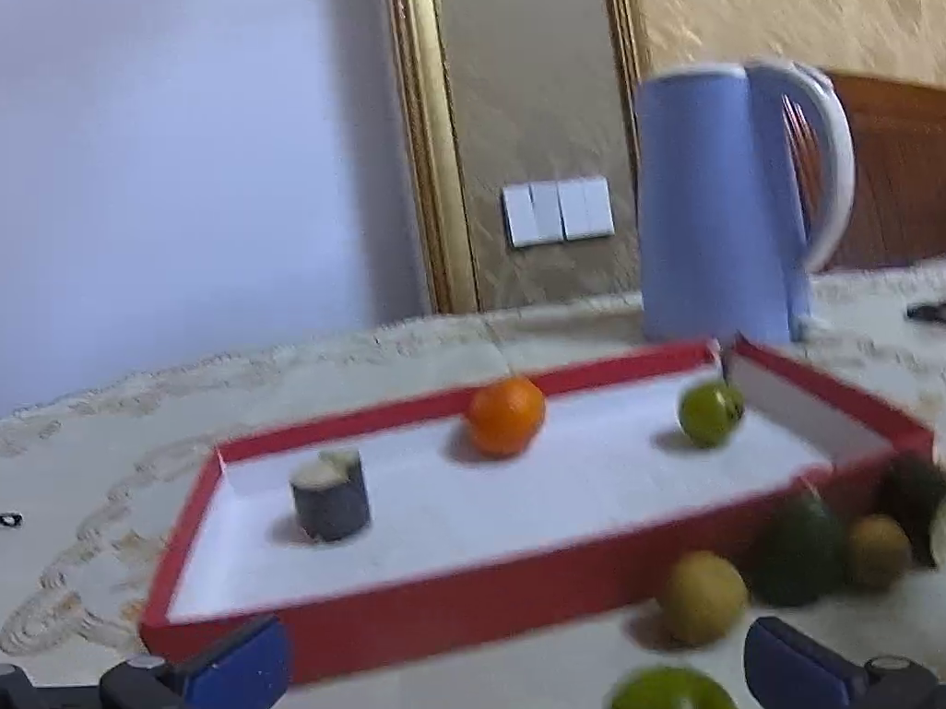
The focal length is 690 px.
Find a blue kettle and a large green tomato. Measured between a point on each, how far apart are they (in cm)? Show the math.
Blue kettle: at (730, 260), depth ~ 50.6 cm
Large green tomato: at (710, 409), depth ~ 34.1 cm
Gap across the image ~ 14.6 cm
Depth gap = 50.6 - 34.1 = 16.5 cm
Straight-line distance = sqrt(gap across the image**2 + depth gap**2) = sqrt(14.6**2 + 16.5**2) = 22.0 cm
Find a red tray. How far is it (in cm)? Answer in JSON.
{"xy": [346, 605], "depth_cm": 20.4}
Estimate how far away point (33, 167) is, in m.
0.82
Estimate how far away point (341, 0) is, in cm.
90.1
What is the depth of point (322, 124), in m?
0.96
